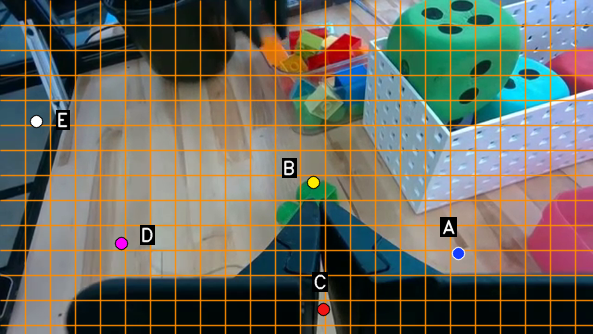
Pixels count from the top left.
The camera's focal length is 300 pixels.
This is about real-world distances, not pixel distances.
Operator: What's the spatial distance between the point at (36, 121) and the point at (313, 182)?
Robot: 47.5 cm
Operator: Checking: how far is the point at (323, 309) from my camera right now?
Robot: 27.2 cm
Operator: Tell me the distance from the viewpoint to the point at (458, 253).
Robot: 28.8 cm
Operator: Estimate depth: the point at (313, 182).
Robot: 35.8 cm
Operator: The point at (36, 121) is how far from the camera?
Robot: 49.0 cm
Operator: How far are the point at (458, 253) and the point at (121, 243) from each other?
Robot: 35.5 cm
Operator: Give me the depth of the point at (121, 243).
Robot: 33.5 cm
